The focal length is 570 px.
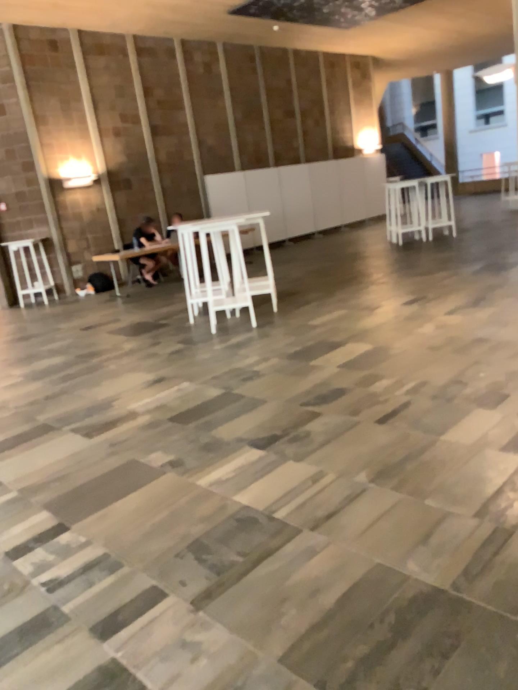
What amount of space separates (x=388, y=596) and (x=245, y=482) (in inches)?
42.1

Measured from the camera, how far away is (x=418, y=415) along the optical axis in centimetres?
343

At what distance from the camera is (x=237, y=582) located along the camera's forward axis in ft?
7.19

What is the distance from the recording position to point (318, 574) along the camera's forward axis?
217cm

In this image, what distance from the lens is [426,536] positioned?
2297 millimetres

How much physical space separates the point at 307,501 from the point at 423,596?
2.54ft

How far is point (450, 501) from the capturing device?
2.50 meters

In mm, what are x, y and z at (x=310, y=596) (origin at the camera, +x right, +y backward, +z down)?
(190, -2062, 934)

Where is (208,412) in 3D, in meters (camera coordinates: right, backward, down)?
(-0.35, -3.94, 0.52)

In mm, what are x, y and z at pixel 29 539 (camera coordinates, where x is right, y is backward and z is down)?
(-1083, -2709, 959)

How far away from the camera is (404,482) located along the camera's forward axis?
2717mm

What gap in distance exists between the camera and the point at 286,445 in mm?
3289

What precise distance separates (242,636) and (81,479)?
1614mm

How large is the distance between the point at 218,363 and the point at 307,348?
0.79 meters

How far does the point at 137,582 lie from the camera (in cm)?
229

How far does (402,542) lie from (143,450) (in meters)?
1.77

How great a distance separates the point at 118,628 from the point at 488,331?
12.3ft

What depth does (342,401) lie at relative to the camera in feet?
12.4

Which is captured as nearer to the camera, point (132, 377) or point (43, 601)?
point (43, 601)
